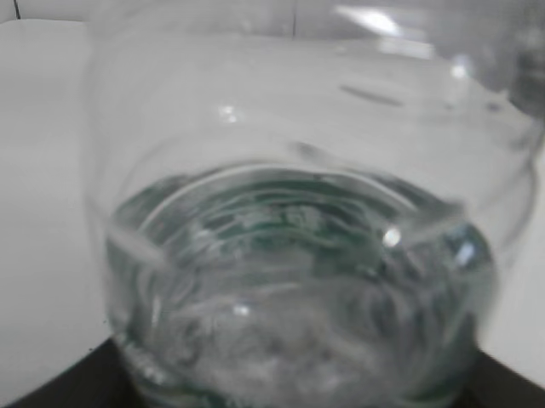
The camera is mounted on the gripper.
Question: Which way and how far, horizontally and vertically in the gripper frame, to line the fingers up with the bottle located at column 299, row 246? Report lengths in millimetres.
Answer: Move the gripper 11 millimetres right and 29 millimetres down.

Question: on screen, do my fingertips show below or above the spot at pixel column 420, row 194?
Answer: In the photo, the fingertips are below the spot at pixel column 420, row 194.

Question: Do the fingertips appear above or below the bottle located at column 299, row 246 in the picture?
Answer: In the picture, the fingertips are below the bottle located at column 299, row 246.

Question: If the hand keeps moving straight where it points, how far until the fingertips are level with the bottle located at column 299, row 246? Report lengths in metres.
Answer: Something like 0.091 metres.

